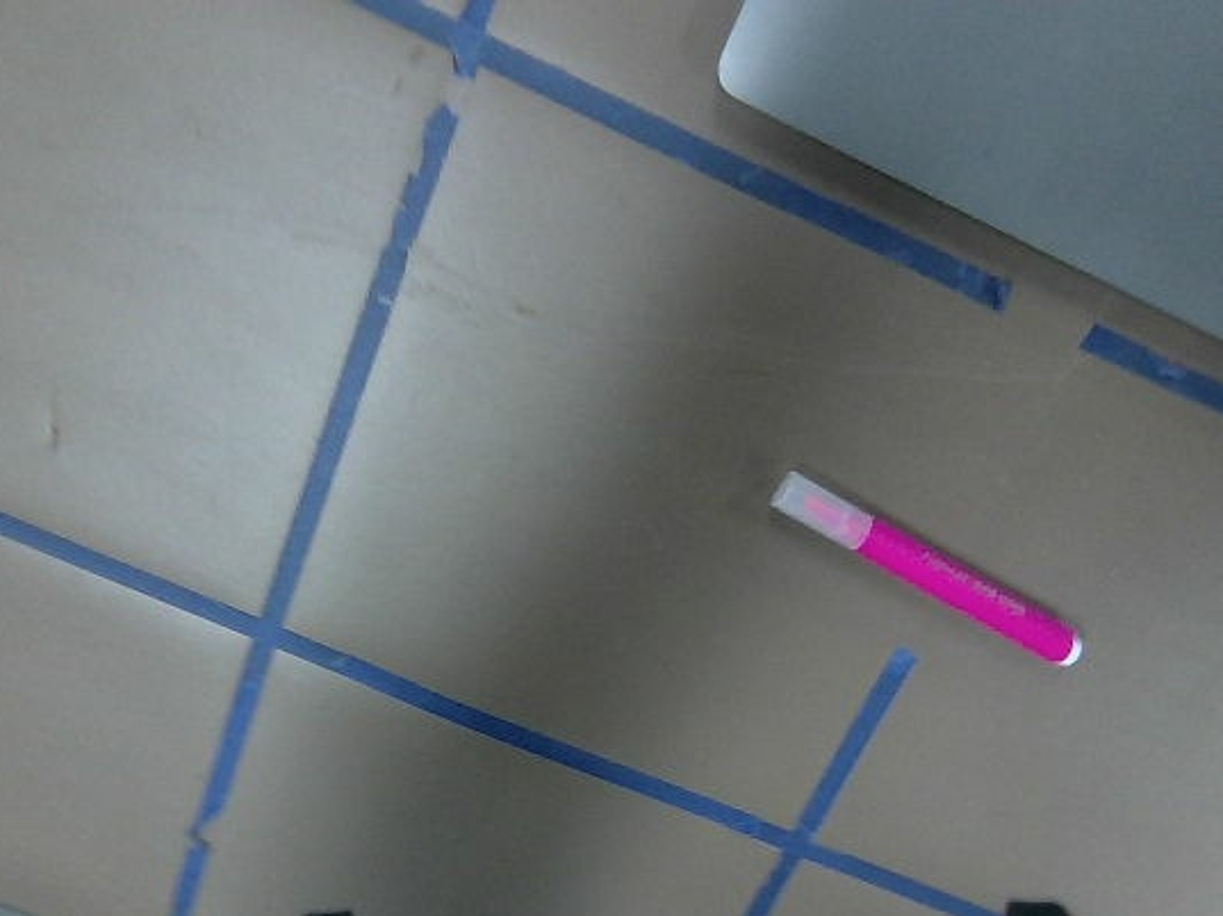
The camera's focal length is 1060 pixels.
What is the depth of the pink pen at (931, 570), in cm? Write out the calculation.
Real size: about 13.6 cm
Endpoints: (780, 486), (1080, 654)
Apparent size = sqrt((1080 - 780)^2 + (654 - 486)^2) = 344 px
Distance from the camera = focal length * real size / apparent size = 1060 * 13.6 / 344 = 41.9 cm
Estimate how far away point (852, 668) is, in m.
0.430
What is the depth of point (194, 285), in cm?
39.5
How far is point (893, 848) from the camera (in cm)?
45.9
